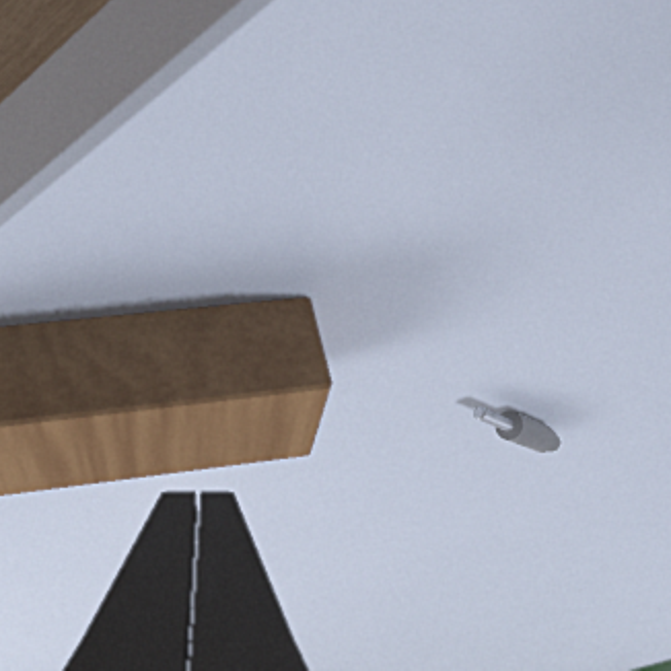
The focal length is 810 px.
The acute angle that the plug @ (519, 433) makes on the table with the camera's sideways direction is 50°.
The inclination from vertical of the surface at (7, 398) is 0°.
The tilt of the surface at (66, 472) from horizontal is 0°.
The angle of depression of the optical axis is 30°.
